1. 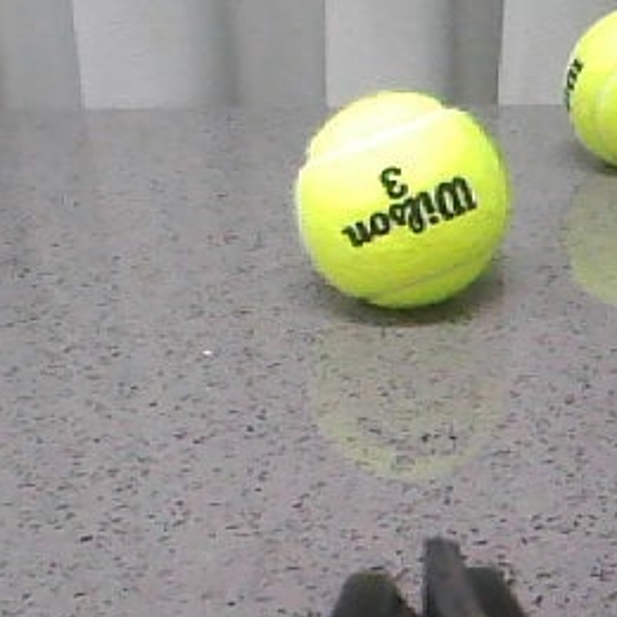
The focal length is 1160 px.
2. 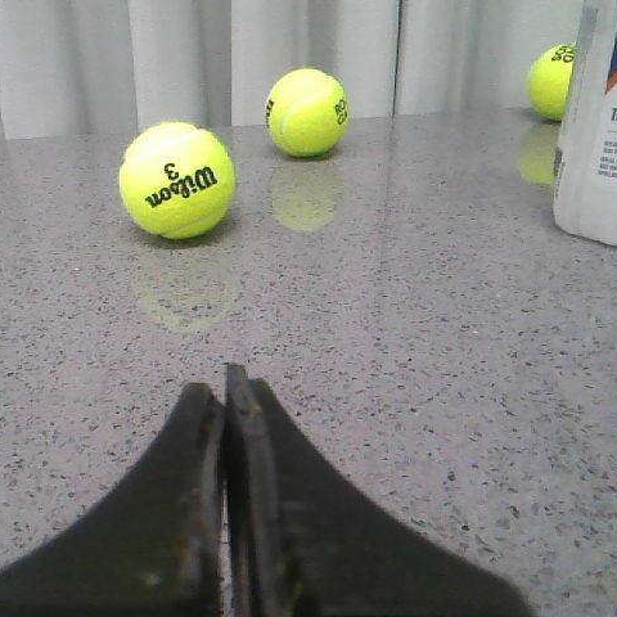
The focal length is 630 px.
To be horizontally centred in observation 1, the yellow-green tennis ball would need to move left.
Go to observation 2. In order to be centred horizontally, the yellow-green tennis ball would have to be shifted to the right.
